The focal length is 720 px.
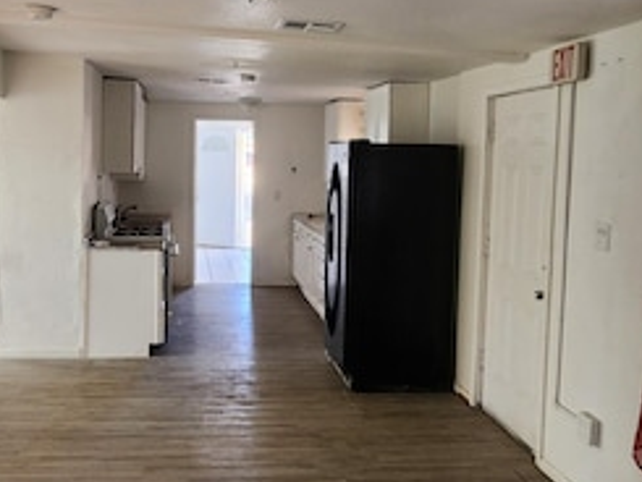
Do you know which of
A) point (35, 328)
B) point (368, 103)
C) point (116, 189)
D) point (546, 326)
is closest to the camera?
point (546, 326)

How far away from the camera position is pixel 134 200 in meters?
8.20

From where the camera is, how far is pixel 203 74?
5.57 m

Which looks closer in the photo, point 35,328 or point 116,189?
point 35,328

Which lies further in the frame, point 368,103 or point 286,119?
point 286,119

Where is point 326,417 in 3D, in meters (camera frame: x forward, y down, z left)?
(4.34, 1.05, -0.01)

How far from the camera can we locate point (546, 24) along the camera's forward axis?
3.26 meters

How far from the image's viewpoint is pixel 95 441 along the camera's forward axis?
3.77 meters

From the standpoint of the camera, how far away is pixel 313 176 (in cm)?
873

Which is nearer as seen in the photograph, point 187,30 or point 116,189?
point 187,30

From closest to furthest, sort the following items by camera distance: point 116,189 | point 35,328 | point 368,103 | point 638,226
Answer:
point 638,226 < point 35,328 < point 368,103 < point 116,189

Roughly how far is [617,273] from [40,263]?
12.2 feet

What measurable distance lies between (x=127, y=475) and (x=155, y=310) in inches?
78.3

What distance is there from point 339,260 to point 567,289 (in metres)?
1.77

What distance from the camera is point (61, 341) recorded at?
516cm

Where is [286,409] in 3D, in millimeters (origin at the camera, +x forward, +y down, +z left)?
(4429, 1028, 224)

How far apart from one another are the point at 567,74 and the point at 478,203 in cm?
130

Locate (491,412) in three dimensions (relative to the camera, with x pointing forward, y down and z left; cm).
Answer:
(459, 105, -102)

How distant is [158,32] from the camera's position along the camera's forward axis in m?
3.53

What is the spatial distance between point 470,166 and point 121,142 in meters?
3.01

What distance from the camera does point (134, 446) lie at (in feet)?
12.3

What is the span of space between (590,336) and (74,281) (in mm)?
3429

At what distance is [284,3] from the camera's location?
9.57 ft
